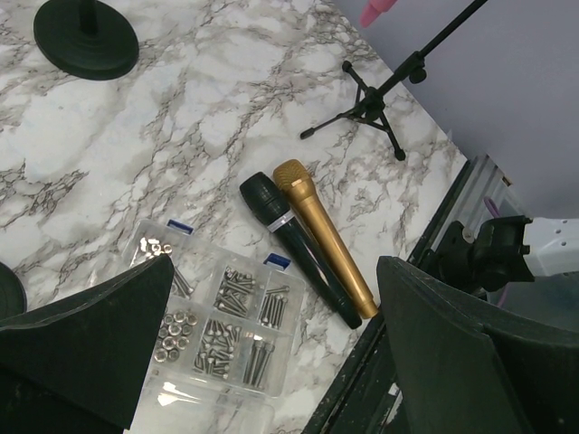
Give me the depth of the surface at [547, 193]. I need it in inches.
27.9 in

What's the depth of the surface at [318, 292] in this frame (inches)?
18.0 in

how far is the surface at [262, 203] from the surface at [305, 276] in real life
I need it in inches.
4.5 in

